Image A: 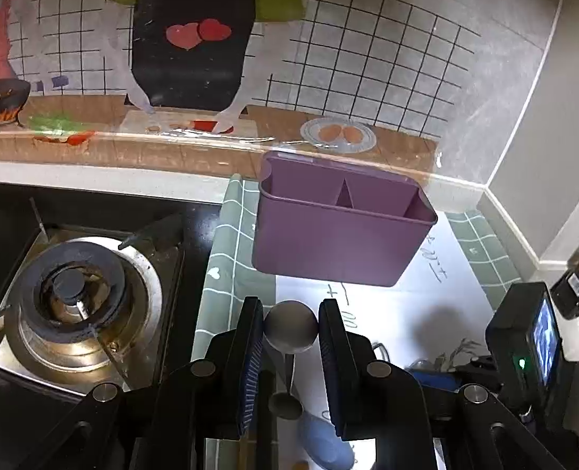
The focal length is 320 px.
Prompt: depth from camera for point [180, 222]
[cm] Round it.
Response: Approximately 33 centimeters.

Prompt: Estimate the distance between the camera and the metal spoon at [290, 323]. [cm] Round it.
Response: Approximately 12 centimeters.

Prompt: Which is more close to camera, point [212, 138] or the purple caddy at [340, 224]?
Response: The purple caddy at [340, 224].

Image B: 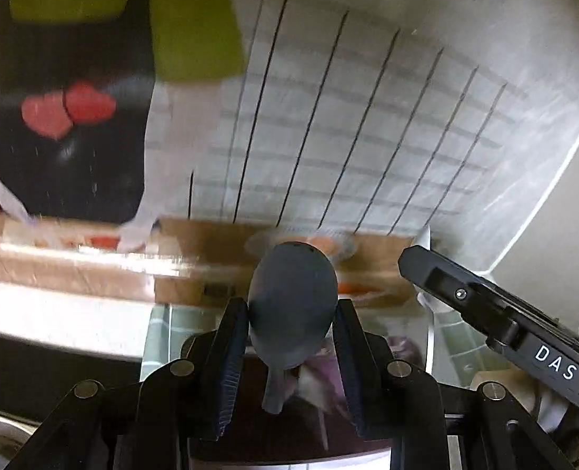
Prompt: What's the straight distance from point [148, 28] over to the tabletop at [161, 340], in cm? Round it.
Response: Approximately 27 centimeters.

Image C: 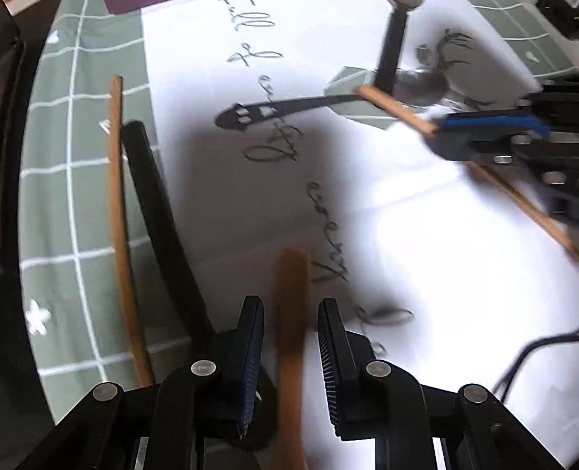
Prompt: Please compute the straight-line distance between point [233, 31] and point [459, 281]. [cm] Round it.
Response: Approximately 20 centimeters.

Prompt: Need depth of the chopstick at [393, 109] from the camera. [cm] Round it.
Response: Approximately 16 centimeters.

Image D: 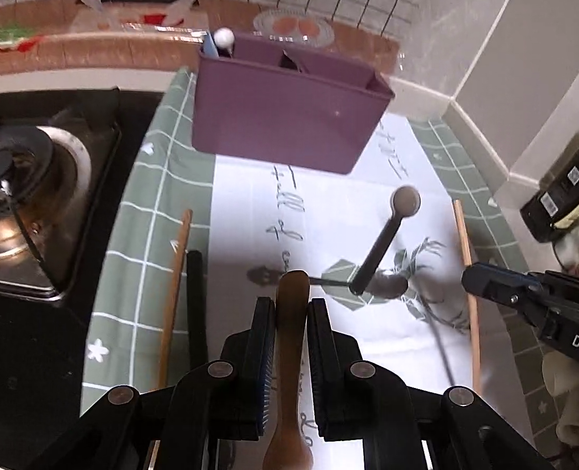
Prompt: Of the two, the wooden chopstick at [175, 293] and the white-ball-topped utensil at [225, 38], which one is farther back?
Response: The white-ball-topped utensil.

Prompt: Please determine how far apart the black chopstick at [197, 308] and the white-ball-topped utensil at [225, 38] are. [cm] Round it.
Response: Approximately 25 centimeters.

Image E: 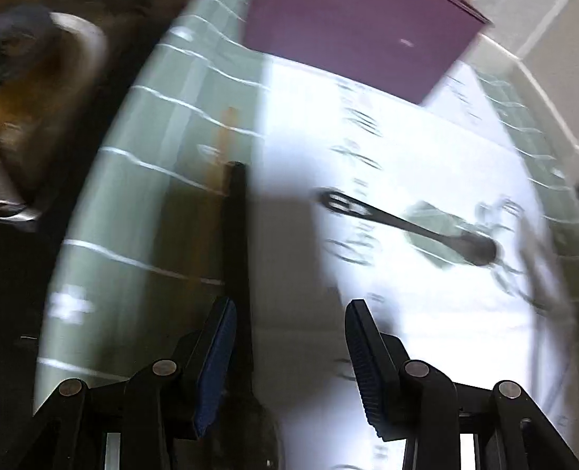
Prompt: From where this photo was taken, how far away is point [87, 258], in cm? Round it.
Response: Approximately 11 centimeters.

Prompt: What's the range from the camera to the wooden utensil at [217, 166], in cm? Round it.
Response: Approximately 16 centimeters.

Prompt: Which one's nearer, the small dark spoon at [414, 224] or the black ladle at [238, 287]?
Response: The black ladle.

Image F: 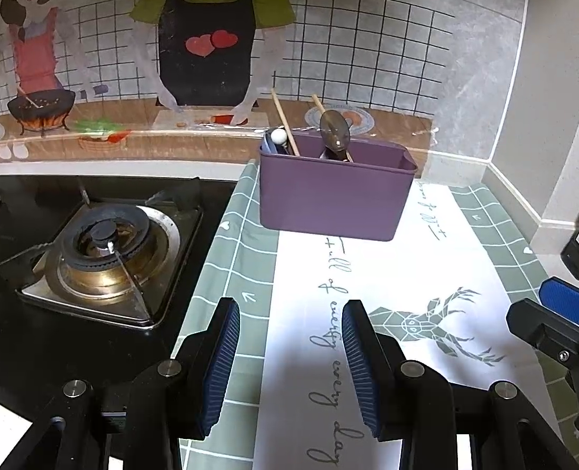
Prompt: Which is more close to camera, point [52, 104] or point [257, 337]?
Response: Point [257, 337].

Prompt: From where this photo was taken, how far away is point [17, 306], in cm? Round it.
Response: Approximately 27 centimeters.

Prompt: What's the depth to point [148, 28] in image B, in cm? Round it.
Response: Approximately 16 centimeters.

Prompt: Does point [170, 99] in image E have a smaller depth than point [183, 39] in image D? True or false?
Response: True.

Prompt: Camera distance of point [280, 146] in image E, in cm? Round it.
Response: Approximately 19 centimeters.

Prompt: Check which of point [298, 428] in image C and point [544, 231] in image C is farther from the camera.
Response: Point [544, 231] in image C.

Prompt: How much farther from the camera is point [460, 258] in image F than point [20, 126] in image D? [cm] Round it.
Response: 17 centimeters.

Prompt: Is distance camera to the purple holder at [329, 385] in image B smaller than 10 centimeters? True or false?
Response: False.

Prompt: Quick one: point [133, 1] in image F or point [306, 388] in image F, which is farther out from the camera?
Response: Point [133, 1] in image F.

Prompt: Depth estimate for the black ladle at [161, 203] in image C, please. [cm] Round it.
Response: Approximately 14 centimeters.

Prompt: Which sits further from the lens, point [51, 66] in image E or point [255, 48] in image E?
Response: Point [255, 48] in image E.

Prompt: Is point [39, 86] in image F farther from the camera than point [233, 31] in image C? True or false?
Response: True.

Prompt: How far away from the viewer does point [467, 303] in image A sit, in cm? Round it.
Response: Approximately 38 centimeters.

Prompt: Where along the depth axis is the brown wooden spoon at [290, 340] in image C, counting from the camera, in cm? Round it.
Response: Approximately 13 centimeters.

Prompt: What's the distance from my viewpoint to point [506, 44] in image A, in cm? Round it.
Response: Approximately 35 centimeters.

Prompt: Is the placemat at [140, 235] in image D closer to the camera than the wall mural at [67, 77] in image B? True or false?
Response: False.

